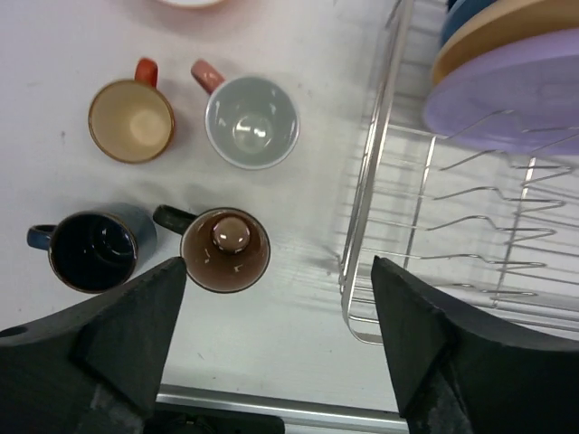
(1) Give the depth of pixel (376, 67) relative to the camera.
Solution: Roughly 13.6 in
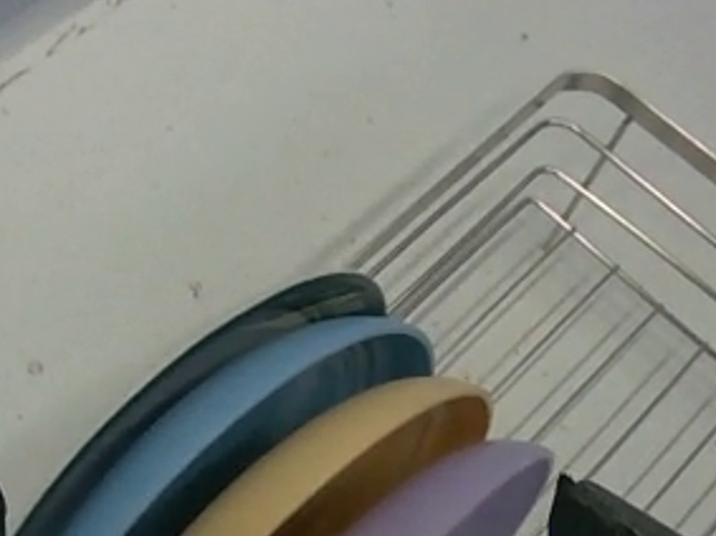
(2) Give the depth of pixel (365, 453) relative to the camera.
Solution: Roughly 11.0 in
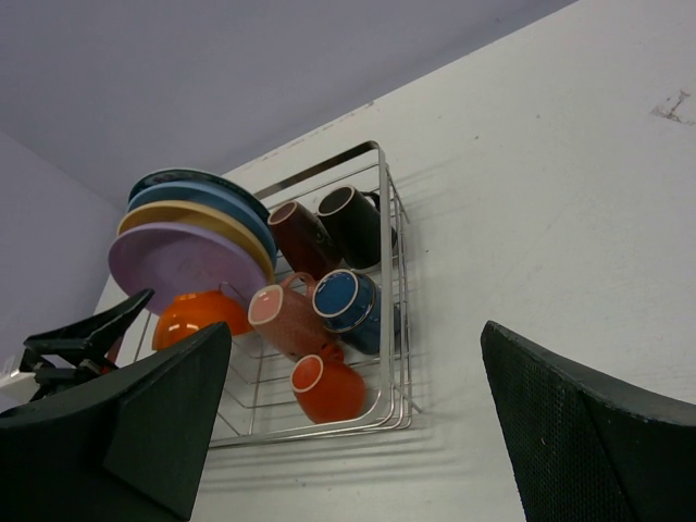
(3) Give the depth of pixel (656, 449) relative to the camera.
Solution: Roughly 2.4 in
